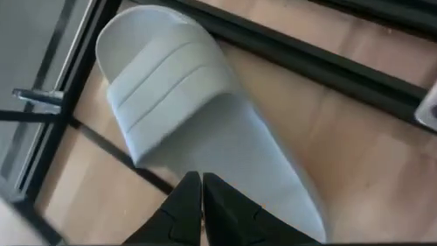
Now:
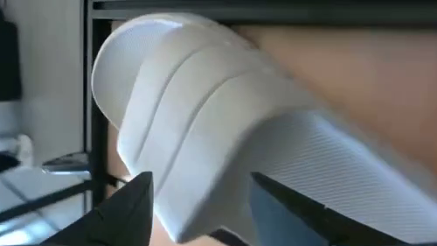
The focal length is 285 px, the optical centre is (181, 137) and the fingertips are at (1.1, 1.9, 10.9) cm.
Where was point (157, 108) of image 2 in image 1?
[154, 71]
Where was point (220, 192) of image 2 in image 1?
[177, 134]
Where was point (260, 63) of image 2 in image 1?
[226, 64]
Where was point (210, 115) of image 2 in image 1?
[191, 84]
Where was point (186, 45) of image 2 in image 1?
[186, 37]
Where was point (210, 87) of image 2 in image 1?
[195, 67]
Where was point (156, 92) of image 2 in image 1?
[158, 59]
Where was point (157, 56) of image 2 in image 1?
[164, 36]
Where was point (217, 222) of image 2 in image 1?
[162, 161]
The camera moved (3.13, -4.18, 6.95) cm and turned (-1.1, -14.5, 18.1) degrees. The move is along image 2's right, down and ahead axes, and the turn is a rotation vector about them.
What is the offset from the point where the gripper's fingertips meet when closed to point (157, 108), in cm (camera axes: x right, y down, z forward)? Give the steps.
Match in image 1: (154, 71)
Lens distortion: small
Corrected for the turn = (154, 71) rotated by (1.1, 14.5, -18.1) degrees = (205, 66)
Shift in x = 205 - 157 = 48 px
Pixels from centre = 205 - 181 = 24 px
Depth = (focal length * move right - pixels from centre * move ahead) / shift = (285 * 3.13 - 24 * 6.95) / 48 = (892.05 - 166.8) / 48 = 725.25 / 48 = 15.1 cm
Right of the camera = (x - centre x) * depth / focal length = (157 - 181) * 15.1 / 285 = -1.3 cm
Down from the camera = (y - centre y) * depth / focal length = (108 - 137) * 15.1 / 285 = -1.5 cm
From the fingertips = (right, down, depth) - fingertips = (-1.3, -1.5, 15.1) - (1.1, 1.9, 10.9) = (-2.4, -3.4, 4.2) cm
Is that point where the fingertips would close? no
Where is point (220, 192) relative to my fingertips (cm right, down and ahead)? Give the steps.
Match in image 1: (177, 134)
Lens distortion: small
Corrected for the turn = (177, 134) rotated by (1.1, 14.5, -18.1) degrees = (248, 118)
Shift in y = 118 - 192 = -74 px
Pixels from centre = 118 - 137 = -19 px
Depth = (focal length * move down - pixels from centre * move ahead) / shift = (285 * (-4.18) - (-19) * 6.95) / (-74) = (-1191.3 - (-132.05)) / (-74) = -1059.25 / (-74) = 14.3 cm
Right of the camera = (x - centre x) * depth / focal length = (220 - 181) * 14.3 / 285 = 2.0 cm
Down from the camera = (y - centre y) * depth / focal length = (192 - 137) * 14.3 / 285 = 2.8 cm
From the fingertips = (right, down, depth) - fingertips = (2.0, 2.8, 14.3) - (1.1, 1.9, 10.9) = (0.9, 0.9, 3.4) cm
Is that point where the fingertips would close? no
